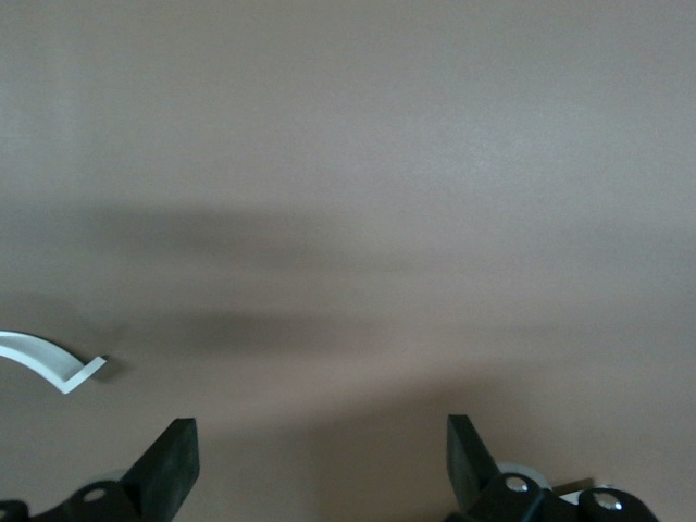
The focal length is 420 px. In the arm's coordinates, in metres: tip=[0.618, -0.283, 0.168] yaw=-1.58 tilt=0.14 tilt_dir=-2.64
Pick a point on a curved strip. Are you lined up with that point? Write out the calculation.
Curved strip: pixel (41, 356)
Spot straight below the gripper: (323, 298)
Error right in the picture ≈ -0.213 m
Error up in the picture ≈ -0.031 m
Picture right, in the arm's axes = (cos(yaw), sin(yaw)) = (cos(-1.58), sin(-1.58)) = (-0.009, -1.000)
Picture up, in the arm's axes = (-sin(yaw), cos(yaw)) = (1.000, -0.009)
Move = error right × picture right + error up × picture up = -0.213 × (-0.009, -1.000) + (-0.031) × (1.000, -0.009) = (-0.029, 0.213) m
Goal = tip + move = (0.618, -0.283) + (-0.029, 0.213) = (0.589, -0.070) m
Distance to move = √((-0.029)² + 0.213²) = 0.215 m
Lined up (within 0.02 m)? 0.215 ≥ 0.02, so no
